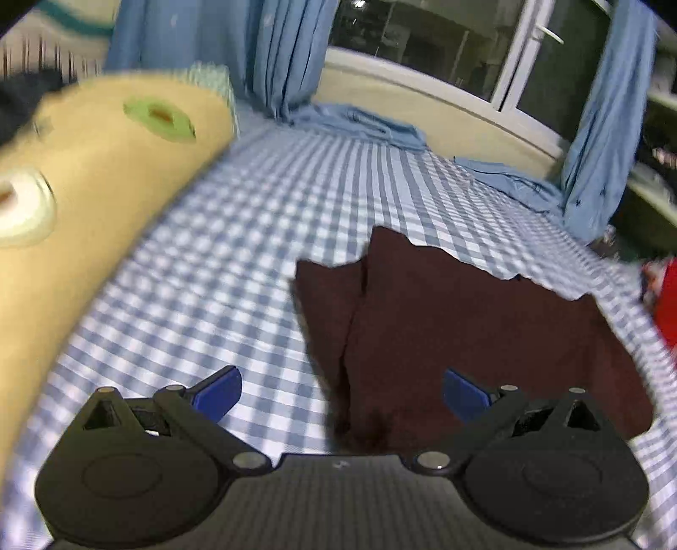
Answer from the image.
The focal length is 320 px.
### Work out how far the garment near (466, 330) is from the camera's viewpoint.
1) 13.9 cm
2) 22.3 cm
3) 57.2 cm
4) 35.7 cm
4

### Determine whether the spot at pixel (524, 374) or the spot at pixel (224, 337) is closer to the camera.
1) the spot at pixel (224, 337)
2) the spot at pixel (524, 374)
1

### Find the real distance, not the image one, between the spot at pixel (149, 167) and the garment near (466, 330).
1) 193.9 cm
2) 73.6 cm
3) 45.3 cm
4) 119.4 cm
3

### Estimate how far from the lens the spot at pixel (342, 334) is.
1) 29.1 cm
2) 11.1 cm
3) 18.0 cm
1

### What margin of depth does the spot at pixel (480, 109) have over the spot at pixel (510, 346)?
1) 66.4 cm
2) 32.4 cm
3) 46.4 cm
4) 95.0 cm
1

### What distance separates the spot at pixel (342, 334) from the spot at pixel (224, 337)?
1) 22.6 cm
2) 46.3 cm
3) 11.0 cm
3

